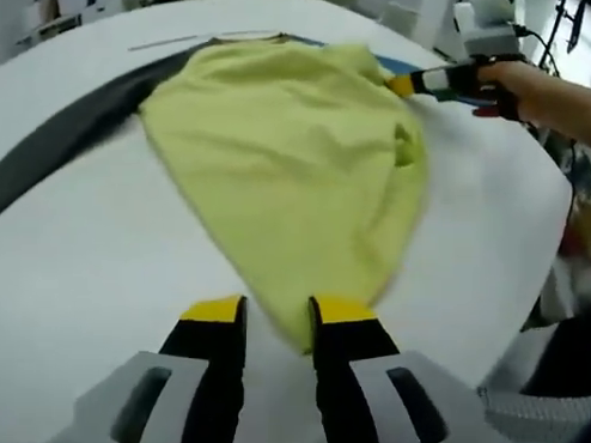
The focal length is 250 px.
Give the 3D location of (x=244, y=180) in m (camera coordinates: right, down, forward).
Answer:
(-0.034, -0.027, 0.165)

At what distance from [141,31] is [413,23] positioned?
401.7 cm

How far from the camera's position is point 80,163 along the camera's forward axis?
155mm

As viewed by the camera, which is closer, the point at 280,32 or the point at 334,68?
the point at 334,68

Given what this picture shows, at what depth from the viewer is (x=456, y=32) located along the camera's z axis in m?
2.72

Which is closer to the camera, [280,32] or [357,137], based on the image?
[357,137]

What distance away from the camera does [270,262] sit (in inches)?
5.41

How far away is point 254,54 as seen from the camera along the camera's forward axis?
0.895ft

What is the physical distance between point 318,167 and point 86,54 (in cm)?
52.2

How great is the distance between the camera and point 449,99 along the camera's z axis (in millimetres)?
234

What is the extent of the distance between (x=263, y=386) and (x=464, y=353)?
0.12 metres

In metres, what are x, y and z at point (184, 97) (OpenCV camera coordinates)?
(-0.107, -0.118, 0.208)

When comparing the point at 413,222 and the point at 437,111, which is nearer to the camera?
the point at 413,222

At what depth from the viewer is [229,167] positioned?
17.0 centimetres

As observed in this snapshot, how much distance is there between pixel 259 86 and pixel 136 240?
19.2 centimetres

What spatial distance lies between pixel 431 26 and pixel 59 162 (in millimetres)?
4600

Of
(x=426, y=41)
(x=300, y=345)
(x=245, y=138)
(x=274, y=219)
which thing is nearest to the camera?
(x=300, y=345)

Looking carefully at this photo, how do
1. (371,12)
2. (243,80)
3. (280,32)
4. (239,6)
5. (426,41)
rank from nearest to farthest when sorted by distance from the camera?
(243,80)
(280,32)
(239,6)
(371,12)
(426,41)

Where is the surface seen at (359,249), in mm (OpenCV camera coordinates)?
(38, 17, 148)

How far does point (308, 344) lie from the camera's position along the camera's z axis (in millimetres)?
116

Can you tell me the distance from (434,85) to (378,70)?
80mm

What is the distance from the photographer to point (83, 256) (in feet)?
0.39

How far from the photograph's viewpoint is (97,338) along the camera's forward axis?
96mm
